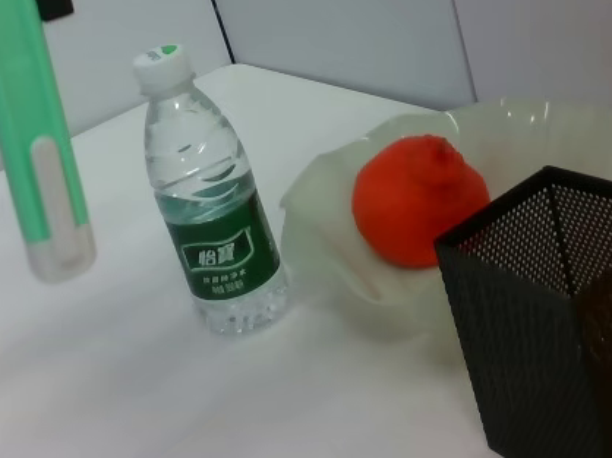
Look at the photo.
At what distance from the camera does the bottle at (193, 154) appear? 504 millimetres.
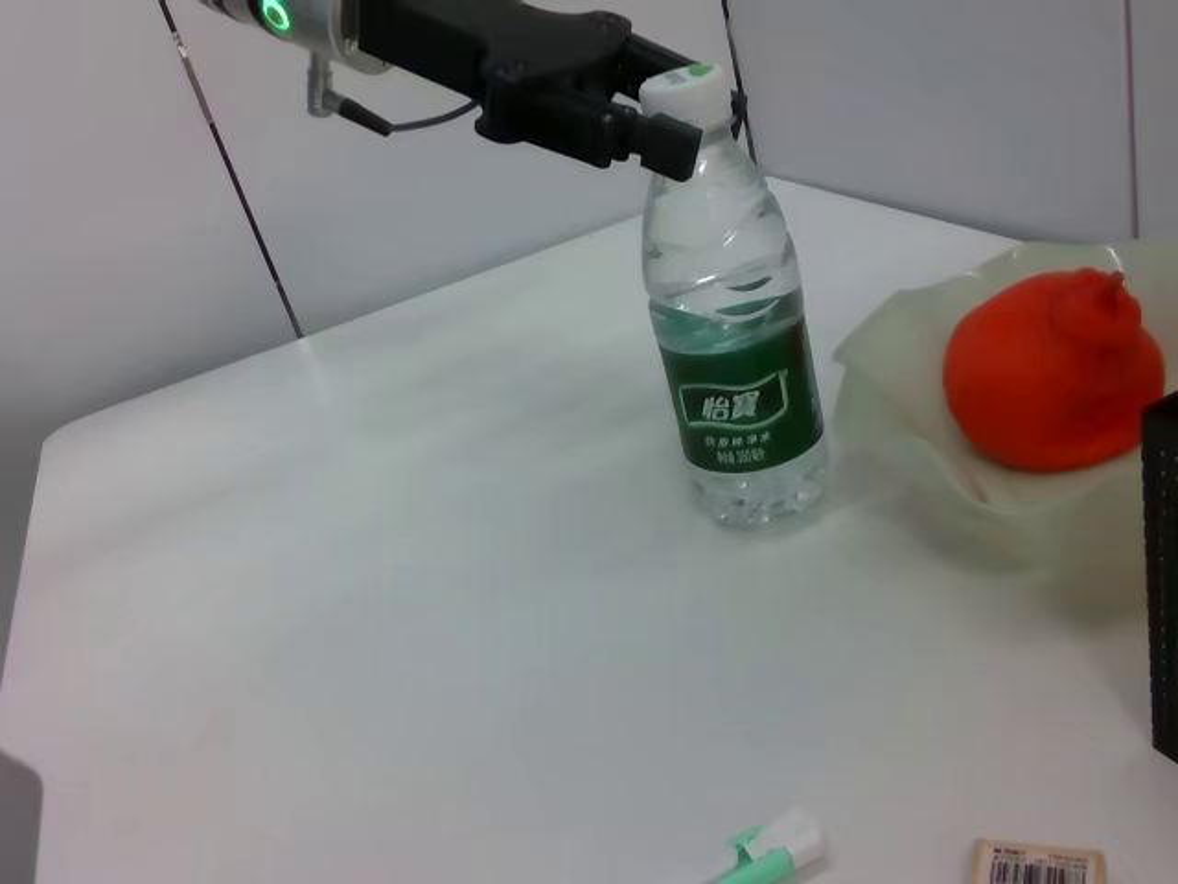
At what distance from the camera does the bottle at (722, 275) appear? 411 millimetres.
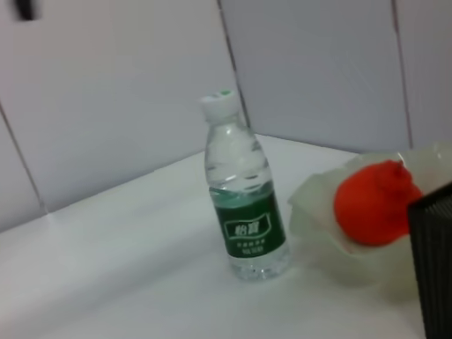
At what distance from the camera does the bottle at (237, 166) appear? 469 millimetres.
